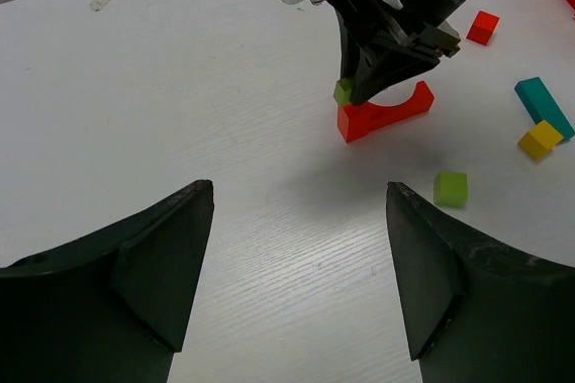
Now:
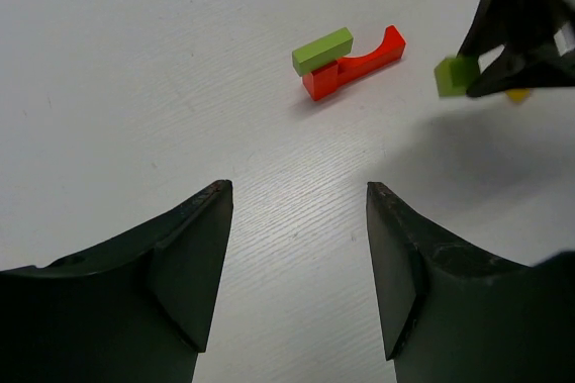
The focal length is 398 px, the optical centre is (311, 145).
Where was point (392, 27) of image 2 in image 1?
[423, 82]
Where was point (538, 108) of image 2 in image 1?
[556, 167]
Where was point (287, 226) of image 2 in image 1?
[312, 256]
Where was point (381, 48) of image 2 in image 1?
[411, 99]
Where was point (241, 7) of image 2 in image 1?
[286, 53]
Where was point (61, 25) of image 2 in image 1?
[126, 56]
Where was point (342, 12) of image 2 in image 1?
hidden
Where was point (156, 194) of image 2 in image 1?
hidden
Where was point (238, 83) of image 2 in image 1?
[278, 120]
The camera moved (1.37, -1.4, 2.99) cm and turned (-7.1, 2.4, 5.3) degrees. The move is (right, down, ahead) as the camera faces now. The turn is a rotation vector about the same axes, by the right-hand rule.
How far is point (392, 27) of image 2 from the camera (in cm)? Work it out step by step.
Same point in image 1: (423, 82)
Lens distortion: small
Corrected for the turn = (423, 82) rotated by (7.1, -2.4, -5.3) degrees = (400, 22)
Disparity in x = 400 − 392 = 8 px, too small to triangulate
Estimated depth ≈ 37.9 cm
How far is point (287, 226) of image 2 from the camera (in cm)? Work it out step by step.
Same point in image 1: (312, 256)
Lens distortion: small
Corrected for the turn = (312, 256) rotated by (7.1, -2.4, -5.3) degrees = (303, 205)
Disparity in y = 205 − 226 = -21 px
Pixels from centre = 205 − 145 = 60 px
Depth = (focal length × move down − pixels from centre × move ahead) / disparity = (398 × (-1.4) − 60 × 2.99) / (-21) = (-557.2 − 179.4) / (-21) = -736.6 / (-21) = 35.1 cm
